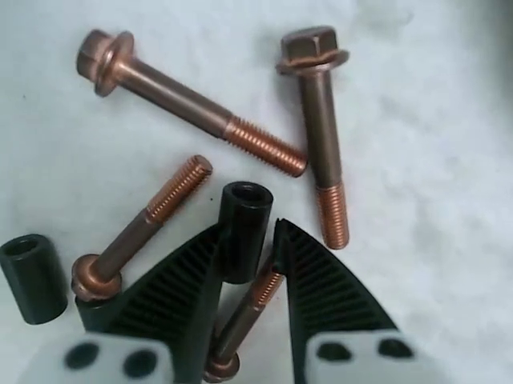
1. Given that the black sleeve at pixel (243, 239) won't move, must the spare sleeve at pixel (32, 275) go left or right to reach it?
right
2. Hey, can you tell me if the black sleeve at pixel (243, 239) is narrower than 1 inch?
yes
